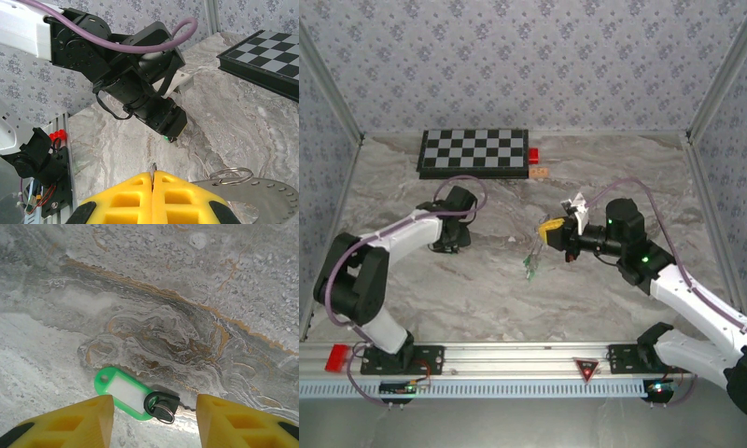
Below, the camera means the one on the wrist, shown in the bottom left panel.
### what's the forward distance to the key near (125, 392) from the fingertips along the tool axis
2.7cm in the pointing direction.

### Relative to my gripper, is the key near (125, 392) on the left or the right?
The key near (125, 392)? left.

